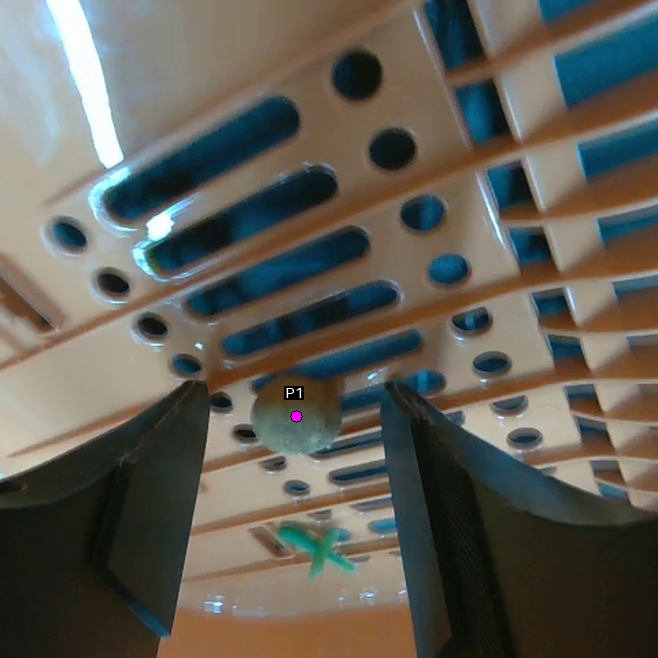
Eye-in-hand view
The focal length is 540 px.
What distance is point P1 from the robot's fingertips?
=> 0.01 m.
